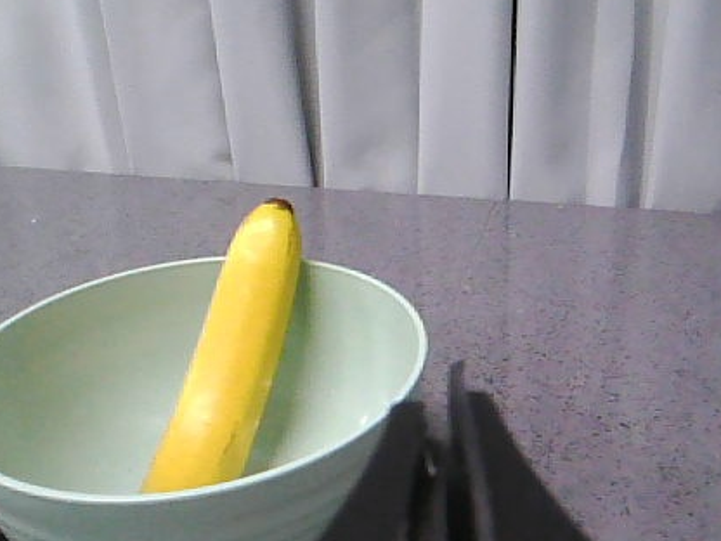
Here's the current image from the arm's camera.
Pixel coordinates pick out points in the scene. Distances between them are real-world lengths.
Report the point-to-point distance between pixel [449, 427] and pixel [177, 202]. About 769 millimeters.
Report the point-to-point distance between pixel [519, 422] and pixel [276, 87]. About 470 millimeters.
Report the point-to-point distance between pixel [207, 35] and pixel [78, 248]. About 245 millimeters.
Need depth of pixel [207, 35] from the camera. About 838 millimeters.
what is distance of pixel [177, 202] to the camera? About 844 millimeters.
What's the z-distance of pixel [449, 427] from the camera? About 103 millimeters.
